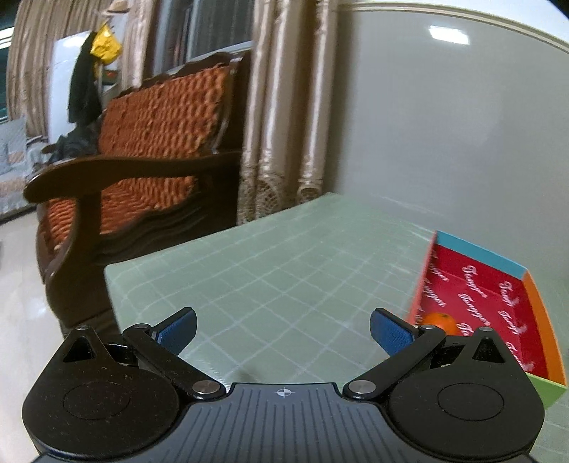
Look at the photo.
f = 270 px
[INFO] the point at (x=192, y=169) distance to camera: 24 inches.
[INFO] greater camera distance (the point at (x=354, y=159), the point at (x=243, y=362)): The point at (x=354, y=159).
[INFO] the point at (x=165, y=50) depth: 51 inches.
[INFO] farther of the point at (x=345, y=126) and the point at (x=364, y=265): The point at (x=345, y=126).
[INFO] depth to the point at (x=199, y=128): 28 inches.
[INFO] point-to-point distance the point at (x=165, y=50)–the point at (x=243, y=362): 77 inches.
